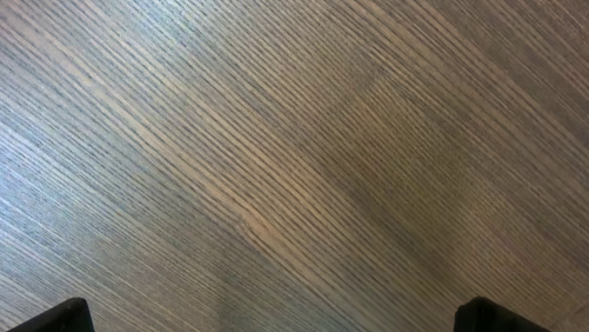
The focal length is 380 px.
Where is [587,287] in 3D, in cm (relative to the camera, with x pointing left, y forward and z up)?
(-15.2, 19.8, -6.3)

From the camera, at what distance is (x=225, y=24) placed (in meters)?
0.17

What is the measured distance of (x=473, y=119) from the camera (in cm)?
17.8

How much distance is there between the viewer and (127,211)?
0.18 m

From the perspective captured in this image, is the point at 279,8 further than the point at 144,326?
No

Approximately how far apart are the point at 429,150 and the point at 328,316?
0.321 ft

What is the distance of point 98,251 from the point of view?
0.604 ft

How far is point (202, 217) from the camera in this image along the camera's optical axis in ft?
0.60

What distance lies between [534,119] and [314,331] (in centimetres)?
14.8

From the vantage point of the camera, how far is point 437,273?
0.19m

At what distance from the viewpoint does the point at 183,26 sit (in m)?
0.17

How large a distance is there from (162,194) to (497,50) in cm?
16.6

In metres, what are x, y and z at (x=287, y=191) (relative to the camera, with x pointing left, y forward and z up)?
(0.004, 0.182, -0.012)

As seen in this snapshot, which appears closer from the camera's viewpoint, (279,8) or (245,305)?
(279,8)

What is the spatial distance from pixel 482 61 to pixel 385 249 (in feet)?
0.32

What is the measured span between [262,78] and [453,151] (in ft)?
0.31

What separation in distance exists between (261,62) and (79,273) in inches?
5.42

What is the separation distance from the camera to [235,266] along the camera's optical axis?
0.19m

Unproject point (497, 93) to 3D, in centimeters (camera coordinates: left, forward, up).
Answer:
(-9.2, 17.6, 3.3)

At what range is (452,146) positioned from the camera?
0.18 m
